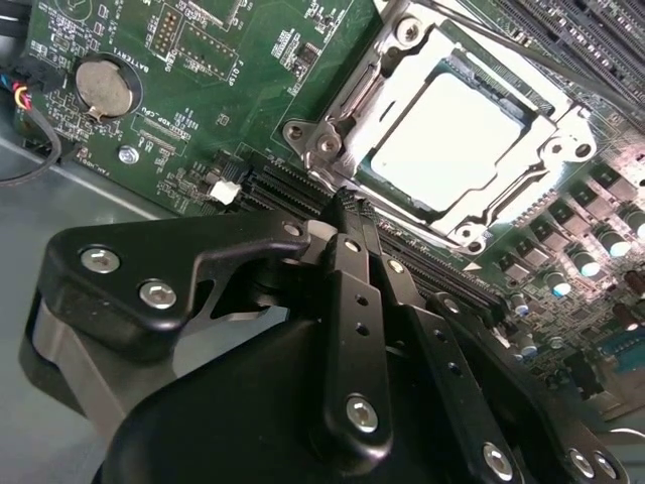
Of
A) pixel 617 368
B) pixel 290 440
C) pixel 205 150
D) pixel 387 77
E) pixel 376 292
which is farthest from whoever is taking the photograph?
pixel 617 368

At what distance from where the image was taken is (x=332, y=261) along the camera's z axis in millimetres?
107

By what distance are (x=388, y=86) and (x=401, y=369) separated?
93 mm

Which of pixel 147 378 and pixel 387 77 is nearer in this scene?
pixel 147 378

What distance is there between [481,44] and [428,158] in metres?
0.040

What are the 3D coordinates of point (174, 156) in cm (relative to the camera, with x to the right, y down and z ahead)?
(-5.9, -3.4, 16.2)

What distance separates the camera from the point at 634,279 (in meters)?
0.179

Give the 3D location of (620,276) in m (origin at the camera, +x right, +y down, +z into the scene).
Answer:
(0.140, 0.017, 0.184)

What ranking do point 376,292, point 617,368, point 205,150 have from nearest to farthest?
1. point 376,292
2. point 205,150
3. point 617,368

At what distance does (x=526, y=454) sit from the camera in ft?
0.277

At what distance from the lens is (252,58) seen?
138 mm

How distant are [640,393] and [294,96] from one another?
217 mm

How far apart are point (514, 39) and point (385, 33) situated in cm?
4.2

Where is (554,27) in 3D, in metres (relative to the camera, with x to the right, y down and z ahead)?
(0.074, -0.067, 0.125)

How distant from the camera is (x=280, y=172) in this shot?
0.524 ft

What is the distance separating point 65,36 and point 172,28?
0.039 m

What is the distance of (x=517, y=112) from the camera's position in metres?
0.140

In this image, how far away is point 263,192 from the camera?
164 mm

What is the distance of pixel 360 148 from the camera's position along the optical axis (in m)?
0.148

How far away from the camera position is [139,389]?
0.211ft

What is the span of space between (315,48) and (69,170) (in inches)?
4.36

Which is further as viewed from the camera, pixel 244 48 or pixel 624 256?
pixel 624 256

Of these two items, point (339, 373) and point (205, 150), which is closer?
point (339, 373)
